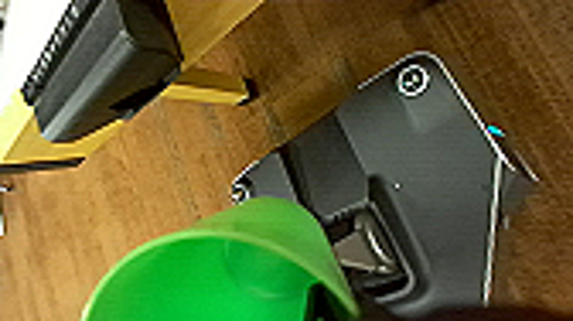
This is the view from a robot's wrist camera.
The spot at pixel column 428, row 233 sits 57.8 cm from the camera.
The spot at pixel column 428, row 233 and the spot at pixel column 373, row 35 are 60.0 cm apart.
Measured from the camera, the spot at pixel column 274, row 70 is 112.5 cm away.
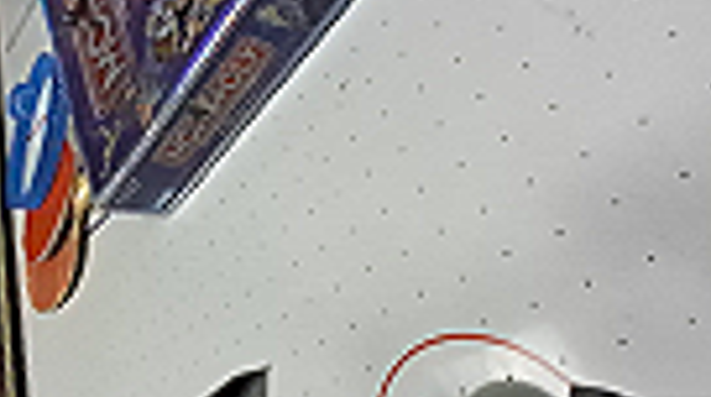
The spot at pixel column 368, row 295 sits 27.5 cm from the camera.
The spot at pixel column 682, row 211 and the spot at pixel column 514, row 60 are 9.9 cm apart.
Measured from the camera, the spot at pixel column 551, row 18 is 22.4 cm away.
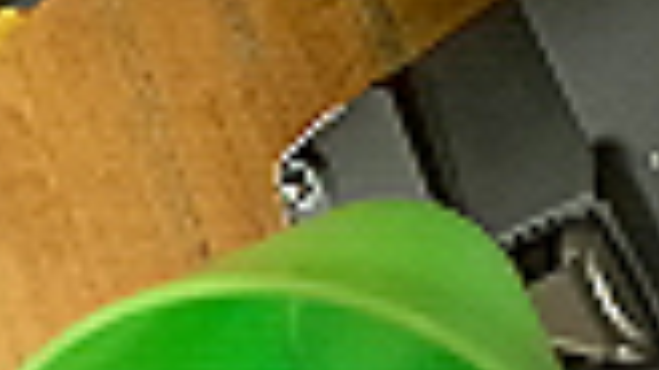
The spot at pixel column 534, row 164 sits 69.9 cm from the camera.
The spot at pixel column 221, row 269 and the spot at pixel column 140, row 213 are 158.3 cm apart.
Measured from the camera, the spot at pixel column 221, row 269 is 13.2 cm away.
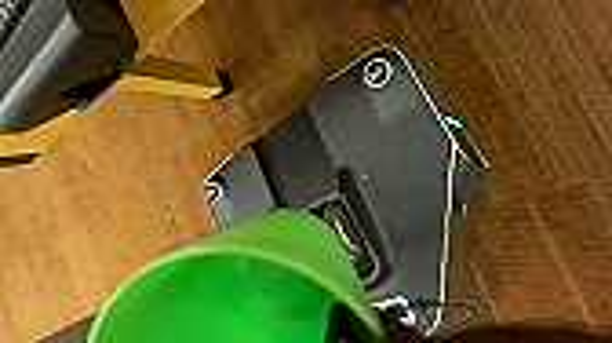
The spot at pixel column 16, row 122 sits 38.3 cm from the camera.
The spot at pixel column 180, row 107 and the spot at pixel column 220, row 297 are 132.8 cm apart.
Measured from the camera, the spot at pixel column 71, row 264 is 202.7 cm away.
